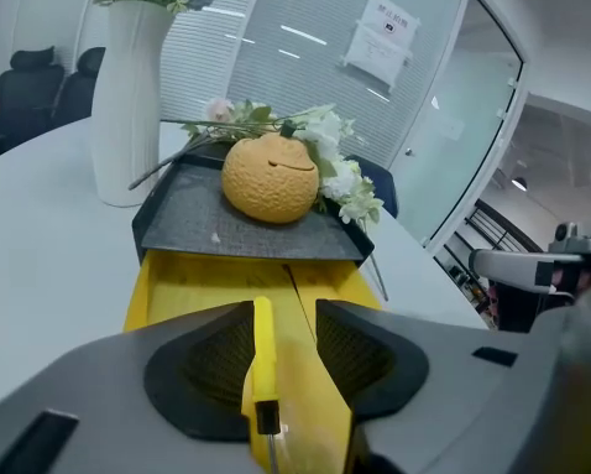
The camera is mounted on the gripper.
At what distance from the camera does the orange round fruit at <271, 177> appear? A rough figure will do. The orange round fruit at <271, 177> sits about 14cm away.
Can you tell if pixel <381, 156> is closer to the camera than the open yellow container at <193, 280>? Nope
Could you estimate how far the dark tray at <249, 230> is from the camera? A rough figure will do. It's 16cm away.
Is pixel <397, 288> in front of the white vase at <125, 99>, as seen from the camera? Nope
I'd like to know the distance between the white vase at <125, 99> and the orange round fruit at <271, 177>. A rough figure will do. Best guess: 18cm.
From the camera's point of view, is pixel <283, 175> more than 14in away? Nope
